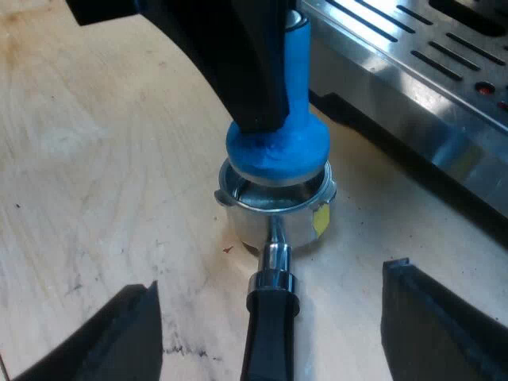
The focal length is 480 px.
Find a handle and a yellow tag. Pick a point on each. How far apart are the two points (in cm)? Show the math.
Handle: pixel (274, 309), depth ≈ 22.1 cm
Yellow tag: pixel (321, 214), depth ≈ 24.8 cm
Difference in the image plane ≈ 4.9 cm
Depth difference = 24.8 - 22.1 = 2.7 cm
Straight-line distance = √(difference in the image plane² + depth difference²) = √(4.9² + 2.7²) = 5.6 cm
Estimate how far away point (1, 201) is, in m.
0.30
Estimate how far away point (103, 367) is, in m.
0.08
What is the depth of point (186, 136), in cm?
33.4
